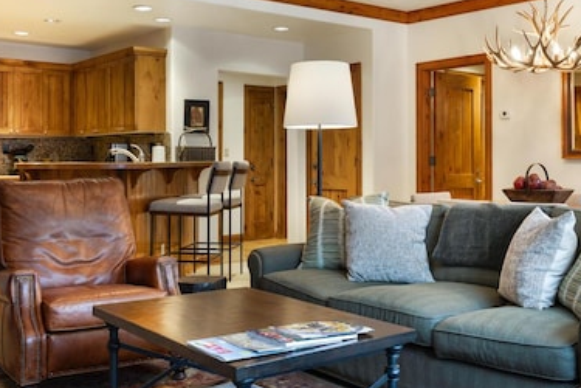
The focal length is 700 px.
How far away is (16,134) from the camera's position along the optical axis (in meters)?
8.41

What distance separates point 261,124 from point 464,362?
6426 mm

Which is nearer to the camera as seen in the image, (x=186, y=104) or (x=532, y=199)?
(x=532, y=199)

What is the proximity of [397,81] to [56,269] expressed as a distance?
4419 millimetres

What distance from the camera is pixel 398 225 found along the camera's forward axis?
3.65 metres

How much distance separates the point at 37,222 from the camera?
3.65 m

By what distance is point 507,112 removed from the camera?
6175mm

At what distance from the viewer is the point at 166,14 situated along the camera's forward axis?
6440 millimetres

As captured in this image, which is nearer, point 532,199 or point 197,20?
point 532,199

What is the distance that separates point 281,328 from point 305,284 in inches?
50.4

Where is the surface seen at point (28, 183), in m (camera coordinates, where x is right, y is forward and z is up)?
(-1.35, 3.76, 0.06)

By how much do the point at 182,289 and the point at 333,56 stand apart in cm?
403

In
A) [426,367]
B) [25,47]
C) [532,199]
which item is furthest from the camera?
[25,47]

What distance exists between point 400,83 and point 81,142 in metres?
4.22

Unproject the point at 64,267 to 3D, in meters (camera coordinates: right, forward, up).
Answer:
(-1.13, 3.67, -0.37)

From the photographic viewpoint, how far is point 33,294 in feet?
10.5

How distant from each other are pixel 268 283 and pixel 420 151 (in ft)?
11.7

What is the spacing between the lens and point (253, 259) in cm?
402

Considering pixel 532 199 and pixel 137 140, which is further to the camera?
pixel 137 140

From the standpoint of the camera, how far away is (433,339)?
111 inches

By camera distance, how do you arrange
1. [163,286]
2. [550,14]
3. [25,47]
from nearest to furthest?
[163,286] → [550,14] → [25,47]

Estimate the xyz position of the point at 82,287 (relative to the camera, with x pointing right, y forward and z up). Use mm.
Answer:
(-1009, 3553, -456)

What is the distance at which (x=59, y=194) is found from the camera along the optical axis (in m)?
3.79
